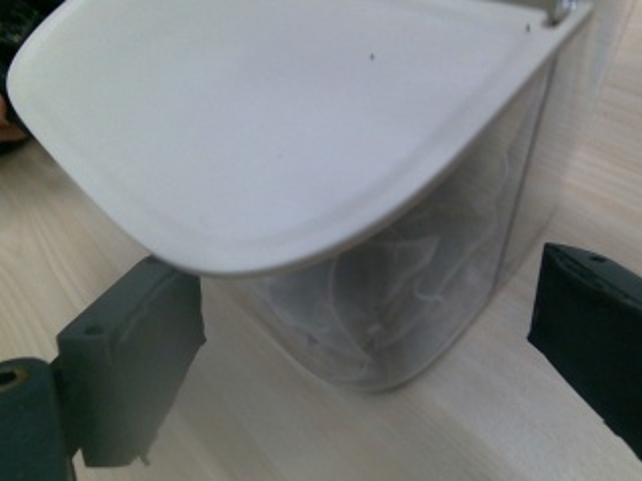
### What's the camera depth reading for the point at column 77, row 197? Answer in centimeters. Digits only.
28.4

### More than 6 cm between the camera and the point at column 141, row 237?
Yep

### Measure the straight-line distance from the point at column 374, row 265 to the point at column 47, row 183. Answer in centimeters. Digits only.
28.4

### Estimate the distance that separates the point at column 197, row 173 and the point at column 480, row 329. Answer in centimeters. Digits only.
13.2

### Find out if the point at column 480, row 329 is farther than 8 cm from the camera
Yep

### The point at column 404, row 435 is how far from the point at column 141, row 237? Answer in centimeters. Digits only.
12.2

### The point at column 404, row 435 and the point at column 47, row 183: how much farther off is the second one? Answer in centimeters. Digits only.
13.9

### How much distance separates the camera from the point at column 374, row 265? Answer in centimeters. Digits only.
10.2

